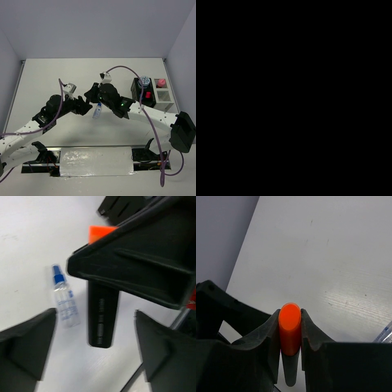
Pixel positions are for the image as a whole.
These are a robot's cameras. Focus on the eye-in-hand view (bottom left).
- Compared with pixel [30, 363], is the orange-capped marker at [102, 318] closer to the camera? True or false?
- False
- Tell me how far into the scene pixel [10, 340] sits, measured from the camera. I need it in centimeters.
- Around 7.7 cm
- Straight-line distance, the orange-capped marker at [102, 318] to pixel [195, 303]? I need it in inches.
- Around 2.7 in
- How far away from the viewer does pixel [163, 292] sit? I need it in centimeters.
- Around 10.7 cm
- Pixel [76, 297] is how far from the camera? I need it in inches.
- Around 13.6 in
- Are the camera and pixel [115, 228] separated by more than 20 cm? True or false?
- False
